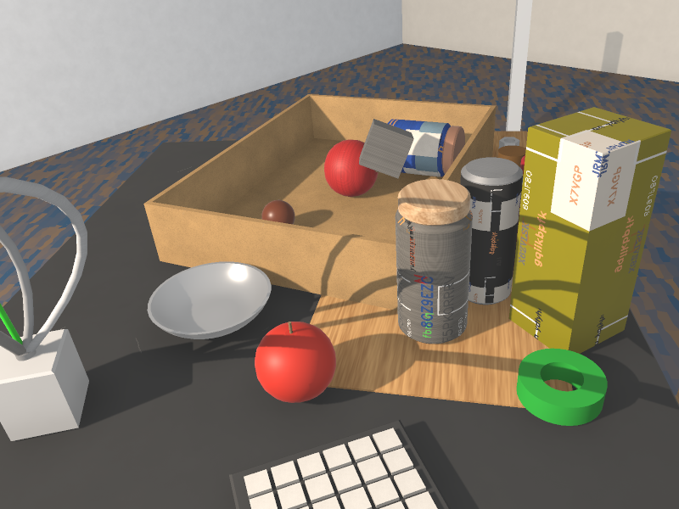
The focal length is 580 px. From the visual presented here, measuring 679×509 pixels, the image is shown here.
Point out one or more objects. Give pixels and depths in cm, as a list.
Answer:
- can (492,226): 51.4 cm
- bowl (210,299): 60.2 cm
- jar (433,260): 46.8 cm

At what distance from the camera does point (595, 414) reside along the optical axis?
1.428 ft

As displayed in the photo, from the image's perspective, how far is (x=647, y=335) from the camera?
145.7 cm

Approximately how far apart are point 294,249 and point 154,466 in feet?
0.78

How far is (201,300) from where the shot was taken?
60.2 centimetres

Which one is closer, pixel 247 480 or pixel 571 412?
pixel 247 480

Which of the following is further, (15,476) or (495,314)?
(495,314)

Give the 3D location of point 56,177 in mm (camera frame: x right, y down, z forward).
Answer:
(-1271, -345, 2618)

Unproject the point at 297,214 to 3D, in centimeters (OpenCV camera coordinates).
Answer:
(-5.4, -5.2, 74.7)

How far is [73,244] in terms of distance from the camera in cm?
73.3

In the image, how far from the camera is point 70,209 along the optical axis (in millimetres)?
309

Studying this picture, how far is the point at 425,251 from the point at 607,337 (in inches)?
7.31

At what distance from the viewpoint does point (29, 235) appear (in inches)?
85.15

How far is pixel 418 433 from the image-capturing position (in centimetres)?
44.1

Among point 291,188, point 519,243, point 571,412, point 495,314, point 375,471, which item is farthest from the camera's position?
point 291,188

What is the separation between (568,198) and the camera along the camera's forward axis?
0.43 meters

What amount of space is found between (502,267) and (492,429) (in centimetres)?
16.0

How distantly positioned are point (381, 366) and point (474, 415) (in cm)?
8.9
